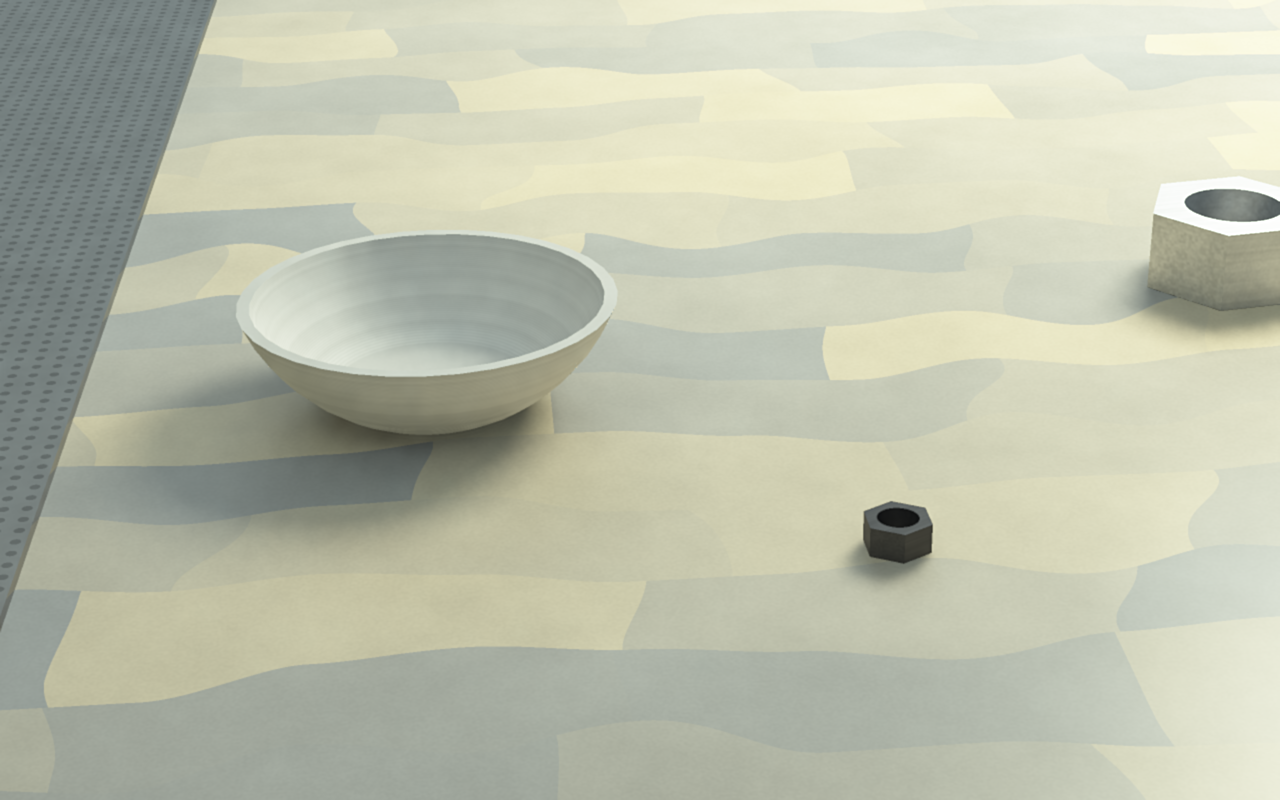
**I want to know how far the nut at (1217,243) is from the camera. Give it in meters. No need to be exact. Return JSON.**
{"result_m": 0.58}

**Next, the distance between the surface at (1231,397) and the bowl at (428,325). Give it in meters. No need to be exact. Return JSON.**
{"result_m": 0.19}

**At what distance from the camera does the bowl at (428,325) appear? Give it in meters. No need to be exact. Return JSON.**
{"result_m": 0.57}

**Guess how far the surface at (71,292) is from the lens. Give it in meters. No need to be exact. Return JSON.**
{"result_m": 2.74}

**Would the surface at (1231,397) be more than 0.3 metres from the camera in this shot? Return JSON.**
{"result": true}

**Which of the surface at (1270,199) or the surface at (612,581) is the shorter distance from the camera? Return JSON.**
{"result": "surface at (612,581)"}

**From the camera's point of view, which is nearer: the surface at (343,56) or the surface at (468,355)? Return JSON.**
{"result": "surface at (468,355)"}

